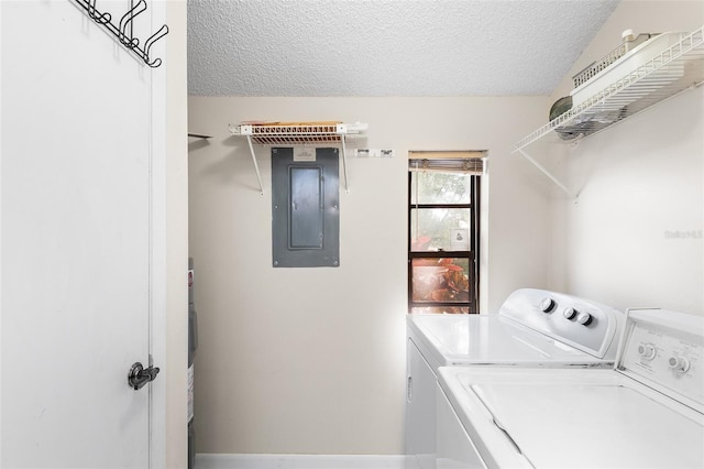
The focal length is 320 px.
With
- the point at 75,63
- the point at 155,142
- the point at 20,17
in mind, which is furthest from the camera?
the point at 155,142

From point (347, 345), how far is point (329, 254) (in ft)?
1.94

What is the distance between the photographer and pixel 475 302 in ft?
7.33

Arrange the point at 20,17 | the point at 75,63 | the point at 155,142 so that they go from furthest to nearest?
the point at 155,142
the point at 75,63
the point at 20,17

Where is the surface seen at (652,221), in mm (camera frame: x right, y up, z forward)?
(1244, 52, 1317)

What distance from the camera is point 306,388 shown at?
2051 mm

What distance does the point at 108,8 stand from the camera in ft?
2.88

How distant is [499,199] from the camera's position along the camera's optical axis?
2.06m

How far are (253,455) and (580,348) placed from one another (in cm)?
195

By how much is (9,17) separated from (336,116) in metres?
1.57

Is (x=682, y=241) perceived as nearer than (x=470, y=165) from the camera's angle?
Yes

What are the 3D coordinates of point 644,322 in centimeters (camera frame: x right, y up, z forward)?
(97, -29, 106)

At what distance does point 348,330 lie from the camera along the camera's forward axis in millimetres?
2057

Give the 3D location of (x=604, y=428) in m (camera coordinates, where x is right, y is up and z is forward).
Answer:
(0.63, -0.48, 0.79)

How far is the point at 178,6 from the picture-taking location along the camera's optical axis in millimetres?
1195

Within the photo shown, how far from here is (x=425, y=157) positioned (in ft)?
6.93

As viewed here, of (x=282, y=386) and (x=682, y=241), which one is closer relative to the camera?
(x=682, y=241)

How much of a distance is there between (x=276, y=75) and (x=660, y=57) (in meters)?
1.72

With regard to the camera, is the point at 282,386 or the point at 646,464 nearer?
the point at 646,464

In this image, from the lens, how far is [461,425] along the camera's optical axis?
0.90 m

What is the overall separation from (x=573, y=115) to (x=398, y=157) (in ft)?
3.12

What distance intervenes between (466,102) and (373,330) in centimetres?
158

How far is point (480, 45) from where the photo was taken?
172 cm
